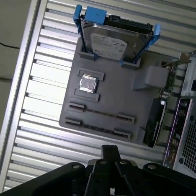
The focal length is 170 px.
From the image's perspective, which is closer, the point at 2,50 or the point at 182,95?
the point at 182,95

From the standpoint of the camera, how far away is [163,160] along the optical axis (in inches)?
14.91

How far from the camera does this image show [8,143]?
1.241ft

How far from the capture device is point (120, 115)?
35.4 centimetres

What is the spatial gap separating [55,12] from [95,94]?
0.21 meters

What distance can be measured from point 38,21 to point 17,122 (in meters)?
0.23

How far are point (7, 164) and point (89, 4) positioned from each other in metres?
0.41

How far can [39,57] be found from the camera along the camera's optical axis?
0.38 meters

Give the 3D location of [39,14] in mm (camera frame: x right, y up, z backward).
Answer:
(-134, 190, -375)

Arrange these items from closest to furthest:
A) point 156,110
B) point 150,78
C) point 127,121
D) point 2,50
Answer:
point 150,78, point 156,110, point 127,121, point 2,50

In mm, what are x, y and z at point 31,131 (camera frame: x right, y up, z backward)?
(-153, -78, -379)

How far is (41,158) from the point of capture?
378mm

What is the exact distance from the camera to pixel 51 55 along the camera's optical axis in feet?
1.24

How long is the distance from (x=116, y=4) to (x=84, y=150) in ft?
1.12

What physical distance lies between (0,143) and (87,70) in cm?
26.1

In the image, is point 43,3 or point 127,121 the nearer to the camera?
point 127,121

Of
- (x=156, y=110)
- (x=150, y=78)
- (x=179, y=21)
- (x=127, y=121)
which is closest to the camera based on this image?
(x=150, y=78)

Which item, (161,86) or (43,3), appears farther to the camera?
(43,3)

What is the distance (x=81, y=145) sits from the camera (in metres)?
0.38

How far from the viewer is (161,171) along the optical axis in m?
0.10

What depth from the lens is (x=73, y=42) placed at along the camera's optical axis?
14.79 inches

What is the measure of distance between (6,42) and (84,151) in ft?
3.71

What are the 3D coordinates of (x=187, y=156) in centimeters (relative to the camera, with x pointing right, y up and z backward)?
(15.9, -10.3, -29.0)
